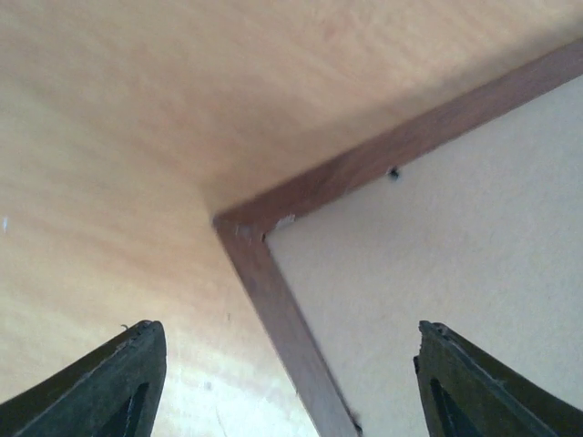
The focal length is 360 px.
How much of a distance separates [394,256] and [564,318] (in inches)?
4.02

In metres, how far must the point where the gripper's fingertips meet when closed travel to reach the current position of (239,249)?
0.062

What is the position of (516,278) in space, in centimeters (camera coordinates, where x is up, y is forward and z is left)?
(-3.2, 18.0, -11.6)

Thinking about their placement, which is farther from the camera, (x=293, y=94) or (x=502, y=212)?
(x=502, y=212)

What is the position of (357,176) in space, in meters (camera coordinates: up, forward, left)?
(0.018, 0.160, -0.031)

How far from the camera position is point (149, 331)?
85 mm

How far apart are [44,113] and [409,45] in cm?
15.8

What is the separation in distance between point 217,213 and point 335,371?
0.092 m

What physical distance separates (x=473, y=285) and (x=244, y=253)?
11.6 cm

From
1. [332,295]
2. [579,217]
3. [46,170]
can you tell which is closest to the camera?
[46,170]

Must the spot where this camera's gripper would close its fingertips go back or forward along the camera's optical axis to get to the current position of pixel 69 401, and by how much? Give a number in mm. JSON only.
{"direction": "back", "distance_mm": 38}

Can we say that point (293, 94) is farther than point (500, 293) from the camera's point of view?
No

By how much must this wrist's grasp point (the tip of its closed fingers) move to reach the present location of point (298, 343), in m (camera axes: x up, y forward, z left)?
(-0.024, 0.065, -0.004)

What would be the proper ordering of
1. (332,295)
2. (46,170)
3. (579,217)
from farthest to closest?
(579,217), (332,295), (46,170)

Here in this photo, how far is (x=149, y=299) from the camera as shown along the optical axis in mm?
148

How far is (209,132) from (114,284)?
74 millimetres

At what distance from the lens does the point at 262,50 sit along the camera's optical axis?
0.152 m

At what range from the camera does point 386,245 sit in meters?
0.168

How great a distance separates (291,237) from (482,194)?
9.9cm

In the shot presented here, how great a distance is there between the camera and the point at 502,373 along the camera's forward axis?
0.066 meters

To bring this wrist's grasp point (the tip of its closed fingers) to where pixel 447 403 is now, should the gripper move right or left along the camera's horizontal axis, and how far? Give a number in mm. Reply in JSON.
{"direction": "right", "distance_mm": 36}

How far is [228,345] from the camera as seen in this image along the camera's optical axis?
155 millimetres

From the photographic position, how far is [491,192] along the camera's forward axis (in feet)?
0.581

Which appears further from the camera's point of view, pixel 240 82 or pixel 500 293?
pixel 500 293

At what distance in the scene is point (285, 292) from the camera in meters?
0.158

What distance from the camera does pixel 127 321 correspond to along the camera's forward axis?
0.147 metres

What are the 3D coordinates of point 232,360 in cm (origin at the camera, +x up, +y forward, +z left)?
(-6.3, 15.6, 2.5)
